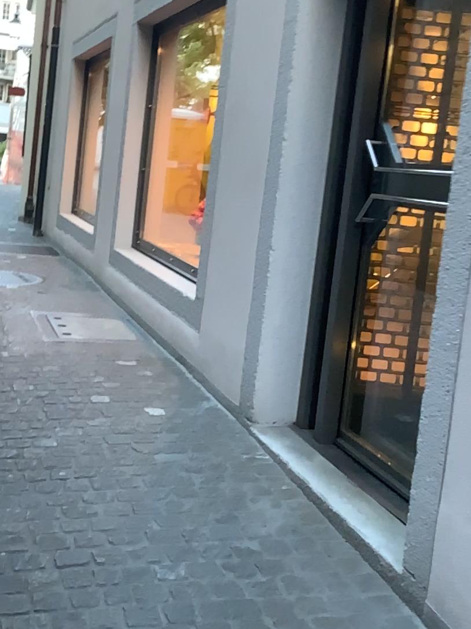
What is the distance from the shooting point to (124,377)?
4.43m

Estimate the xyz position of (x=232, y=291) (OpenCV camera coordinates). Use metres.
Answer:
(-0.01, -0.11, 4.18)

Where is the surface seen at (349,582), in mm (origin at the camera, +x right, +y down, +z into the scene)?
(319, 739, 2631)

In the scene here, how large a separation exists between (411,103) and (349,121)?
41 centimetres

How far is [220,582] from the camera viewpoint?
255 centimetres

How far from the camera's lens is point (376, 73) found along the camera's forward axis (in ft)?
11.5

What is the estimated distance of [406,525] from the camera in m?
2.57

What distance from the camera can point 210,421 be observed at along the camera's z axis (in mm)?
3896

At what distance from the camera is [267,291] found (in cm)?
383

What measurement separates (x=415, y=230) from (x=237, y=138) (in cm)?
101

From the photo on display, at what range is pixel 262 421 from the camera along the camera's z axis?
12.5 ft

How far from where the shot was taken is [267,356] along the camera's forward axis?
382cm

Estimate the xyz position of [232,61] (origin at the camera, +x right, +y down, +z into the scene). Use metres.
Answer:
(-0.01, -1.23, 4.40)

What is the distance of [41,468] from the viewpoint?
10.6 ft
